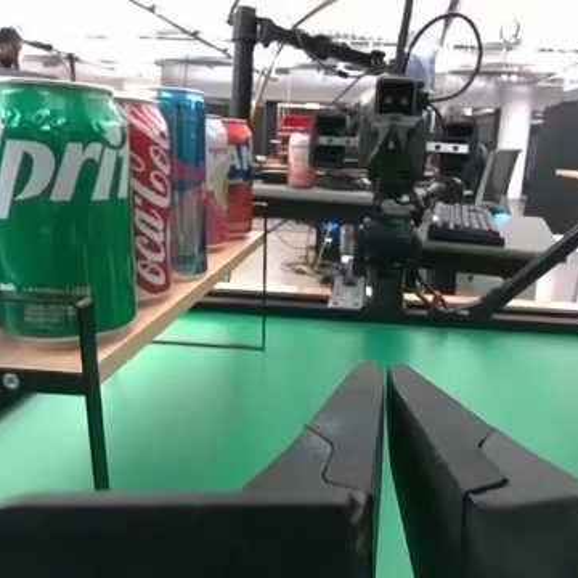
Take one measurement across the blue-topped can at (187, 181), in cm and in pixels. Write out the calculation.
Actual span ≈ 13.9 cm
Edges: (180, 89), (196, 276)
Span in pixels = √((196 − 180)² + (276 − 89)²) = 188 px
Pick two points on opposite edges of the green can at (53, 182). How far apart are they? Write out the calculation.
Actual span ≈ 9.9 cm
Edges: (49, 80), (59, 300)
Span in pixels = √((59 − 49)² + (300 − 80)²) = 220 px
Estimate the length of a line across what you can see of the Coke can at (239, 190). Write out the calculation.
Actual span ≈ 12.6 cm
Edges: (237, 119), (241, 234)
Span in pixels = √((241 − 237)² + (234 − 119)²) = 115 px
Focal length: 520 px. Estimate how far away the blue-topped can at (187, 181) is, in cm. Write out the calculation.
Distance = focal length × actual span ÷ span in pixels = 520 × 13.9 ÷ 188 = 38.4 cm
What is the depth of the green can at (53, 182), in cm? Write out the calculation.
Distance = focal length × actual span ÷ span in pixels = 520 × 9.9 ÷ 220 = 23.4 cm
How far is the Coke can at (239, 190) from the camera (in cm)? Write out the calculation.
Distance = focal length × actual span ÷ span in pixels = 520 × 12.6 ÷ 115 = 57.0 cm
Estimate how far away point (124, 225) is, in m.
0.265
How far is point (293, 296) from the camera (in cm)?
89.3
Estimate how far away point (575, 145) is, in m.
4.575
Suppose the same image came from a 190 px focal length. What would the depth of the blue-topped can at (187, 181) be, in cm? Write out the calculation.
Distance = focal length × actual span ÷ span in pixels = 190 × 13.9 ÷ 188 = 14.0 cm
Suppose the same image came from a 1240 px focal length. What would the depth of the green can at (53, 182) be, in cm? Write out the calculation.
Distance = focal length × actual span ÷ span in pixels = 1240 × 9.9 ÷ 220 = 55.8 cm
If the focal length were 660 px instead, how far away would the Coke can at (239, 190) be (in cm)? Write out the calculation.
Distance = focal length × actual span ÷ span in pixels = 660 × 12.6 ÷ 115 = 72.3 cm
